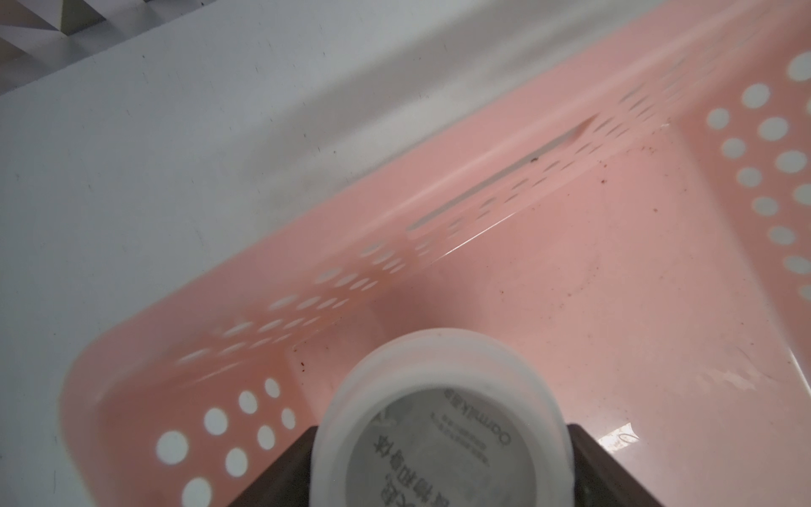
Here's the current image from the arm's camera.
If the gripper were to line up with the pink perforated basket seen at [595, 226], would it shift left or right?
Right, that's it.
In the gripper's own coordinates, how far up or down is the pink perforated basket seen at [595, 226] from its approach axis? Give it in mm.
Shift 39 mm up.
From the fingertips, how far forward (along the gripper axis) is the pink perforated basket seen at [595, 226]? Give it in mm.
That'd be 84 mm.
